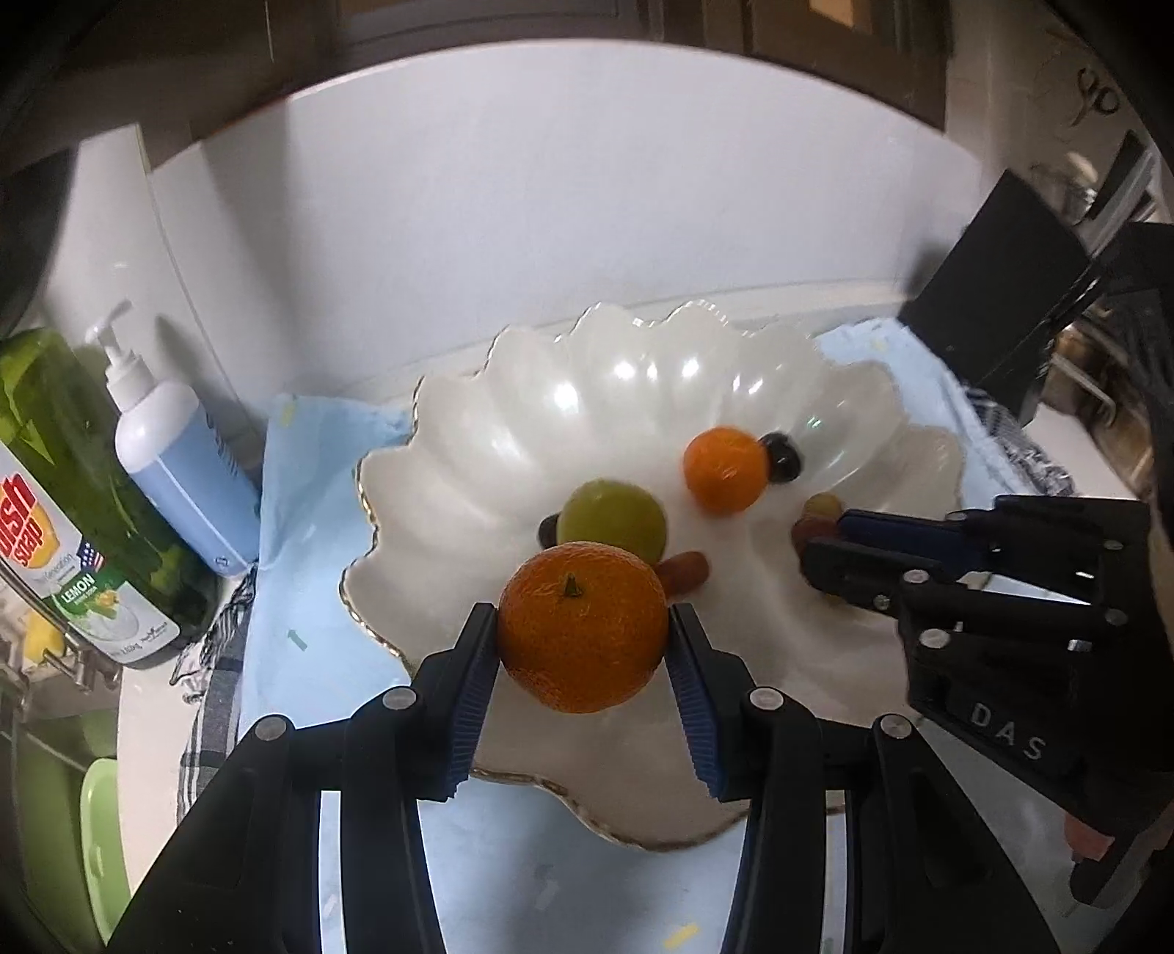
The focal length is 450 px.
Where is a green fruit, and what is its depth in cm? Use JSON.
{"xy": [621, 514], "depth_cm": 18.1}
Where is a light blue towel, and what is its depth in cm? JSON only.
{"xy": [523, 879], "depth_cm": 12.4}
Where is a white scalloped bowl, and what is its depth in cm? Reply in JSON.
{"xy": [613, 395], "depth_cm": 27.2}
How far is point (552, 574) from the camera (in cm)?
10.9
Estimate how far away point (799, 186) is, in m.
0.254
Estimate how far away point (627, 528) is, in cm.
18.0
